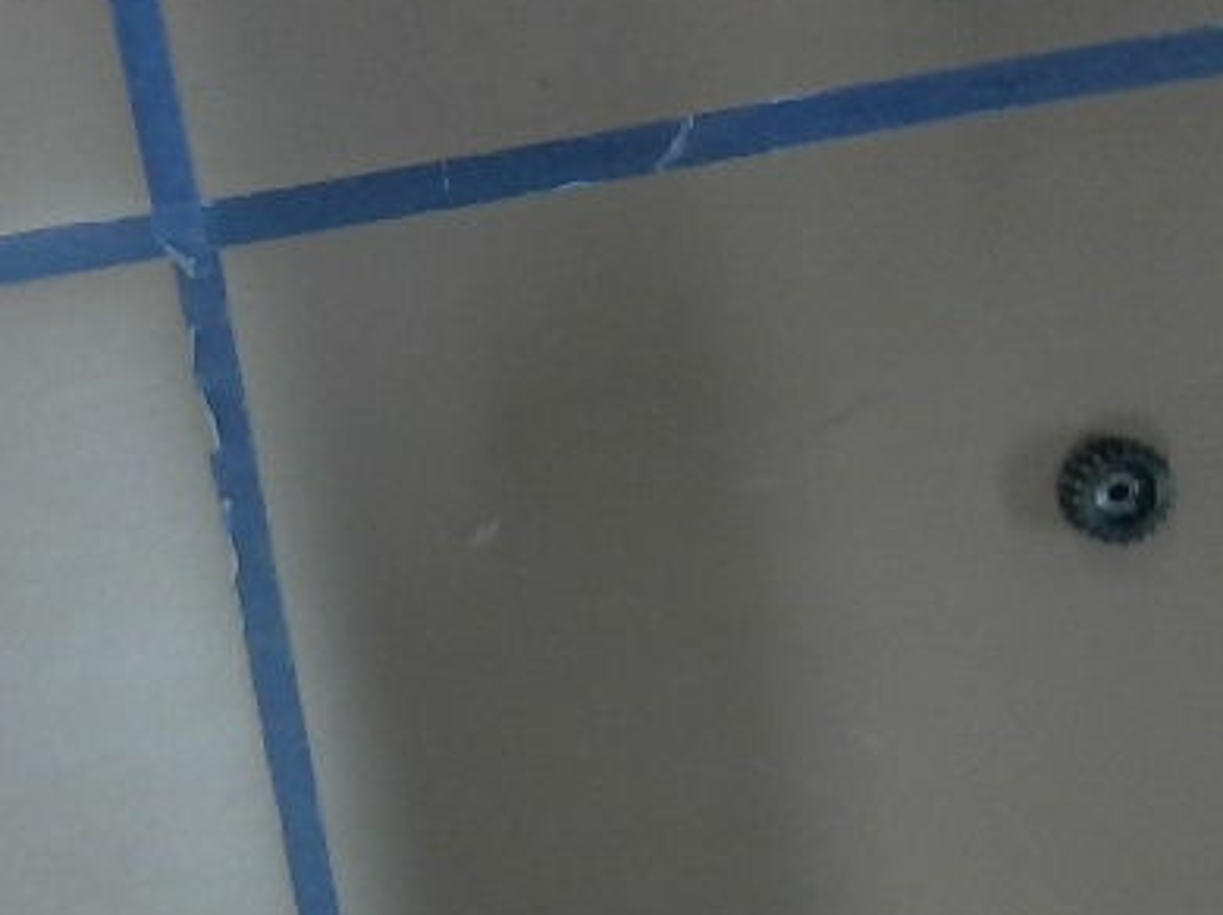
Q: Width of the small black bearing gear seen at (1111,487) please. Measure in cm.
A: approx. 2.3 centimeters
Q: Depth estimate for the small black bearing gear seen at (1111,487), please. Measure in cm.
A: approx. 31.1 centimeters
